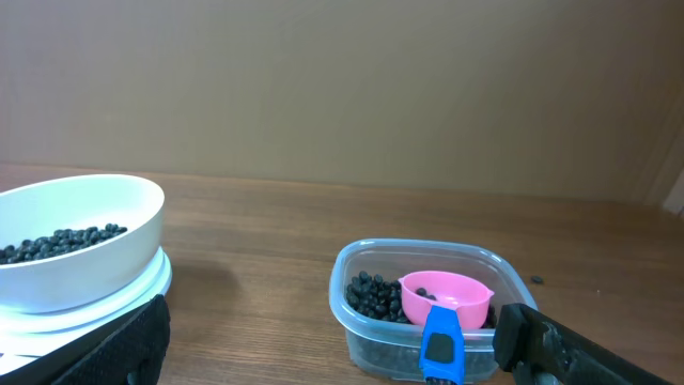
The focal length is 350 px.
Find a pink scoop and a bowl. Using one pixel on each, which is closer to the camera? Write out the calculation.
Pink scoop: pixel (462, 293), depth ≈ 31.9 cm
Bowl: pixel (53, 283), depth ≈ 25.6 cm
Depths: 25.6 < 31.9
Closer to the camera: bowl
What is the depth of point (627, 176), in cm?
60.6
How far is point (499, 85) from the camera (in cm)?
55.8
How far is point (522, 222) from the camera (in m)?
0.54
